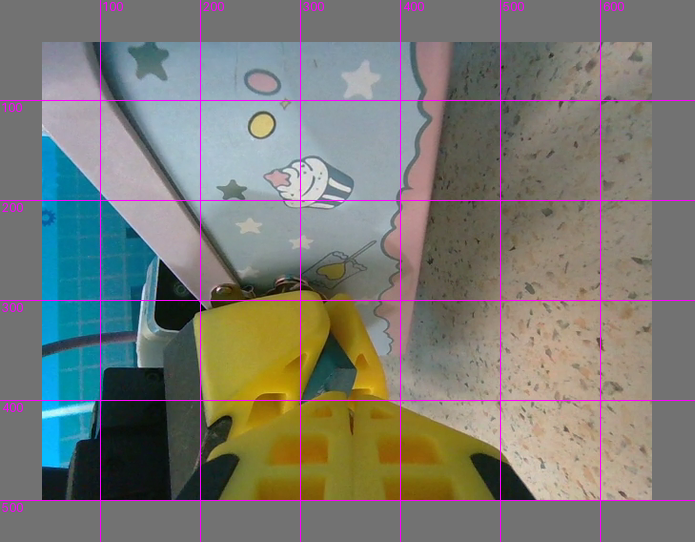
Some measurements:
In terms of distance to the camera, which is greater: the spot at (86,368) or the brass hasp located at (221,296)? Farther: the spot at (86,368)
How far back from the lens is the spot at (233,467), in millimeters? Somewhere near 61 millimetres.
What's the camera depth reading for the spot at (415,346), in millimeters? It's roughly 223 millimetres from the lens.
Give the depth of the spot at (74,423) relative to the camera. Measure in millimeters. It's about 592 millimetres away.
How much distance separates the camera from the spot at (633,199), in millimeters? Looks like 91 millimetres.
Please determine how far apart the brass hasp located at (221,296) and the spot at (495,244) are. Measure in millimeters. Straight line: 101 millimetres.
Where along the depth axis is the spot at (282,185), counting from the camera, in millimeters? 83 millimetres.
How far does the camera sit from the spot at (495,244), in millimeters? The spot at (495,244) sits about 144 millimetres away.
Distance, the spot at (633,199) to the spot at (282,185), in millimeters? 85 millimetres
